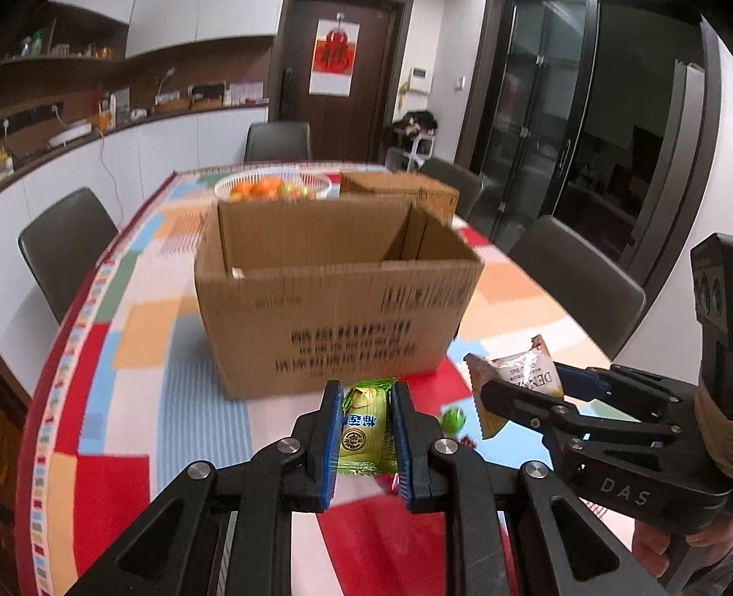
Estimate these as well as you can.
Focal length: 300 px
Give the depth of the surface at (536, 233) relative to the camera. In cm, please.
65.2cm
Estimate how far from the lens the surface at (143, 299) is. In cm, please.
35.3cm
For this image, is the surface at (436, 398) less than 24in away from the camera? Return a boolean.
true
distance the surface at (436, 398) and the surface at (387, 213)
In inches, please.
8.5in
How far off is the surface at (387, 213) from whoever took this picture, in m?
0.340m
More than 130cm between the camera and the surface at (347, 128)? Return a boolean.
true
